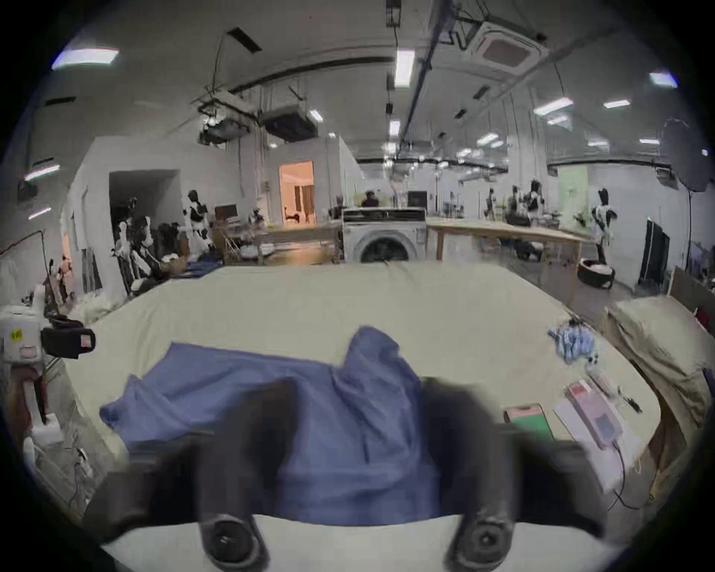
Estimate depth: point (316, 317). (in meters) 0.586 m
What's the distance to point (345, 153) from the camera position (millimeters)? 6187 mm
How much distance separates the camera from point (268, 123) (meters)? 3.948 m
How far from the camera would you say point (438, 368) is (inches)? 14.5 in
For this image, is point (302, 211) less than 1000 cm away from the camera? yes
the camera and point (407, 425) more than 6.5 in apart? yes
